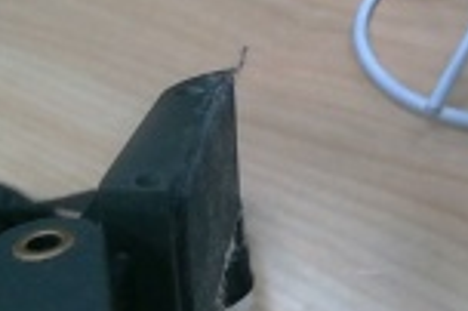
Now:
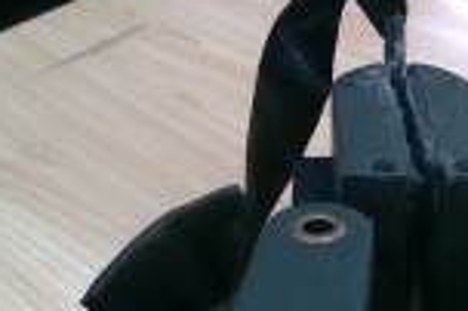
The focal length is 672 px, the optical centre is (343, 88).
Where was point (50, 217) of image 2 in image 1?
[6, 40]
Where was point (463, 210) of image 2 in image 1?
on the gripper
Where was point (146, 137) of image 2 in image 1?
out of view
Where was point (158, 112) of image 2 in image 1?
out of view
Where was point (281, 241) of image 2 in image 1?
on the gripper
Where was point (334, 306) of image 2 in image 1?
on the gripper
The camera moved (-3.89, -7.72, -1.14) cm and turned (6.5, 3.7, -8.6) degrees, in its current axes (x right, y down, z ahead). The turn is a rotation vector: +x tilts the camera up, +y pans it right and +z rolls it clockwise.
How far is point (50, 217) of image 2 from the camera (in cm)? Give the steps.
Match in image 1: (6, 40)
Lens distortion: small
Corrected for the turn = (6, 40) rotated by (-6.5, -3.7, 8.6) degrees = (-42, 61)
Parallax in y = 61 - 217 = -156 px
Pixels from centre = 61 - 88 = -27 px
Depth = (focal length · move down - pixels from centre · move ahead) / parallax = (672 · (-7.72) - (-27) · (-1.14)) / (-156) = (-5187.84 - 30.78) / (-156) = -5218.62 / (-156) = 33.5 cm
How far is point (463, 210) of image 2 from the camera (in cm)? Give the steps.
Match in image 1: it moves with the camera, so can't triangulate
Estimated depth ≈ 7.6 cm
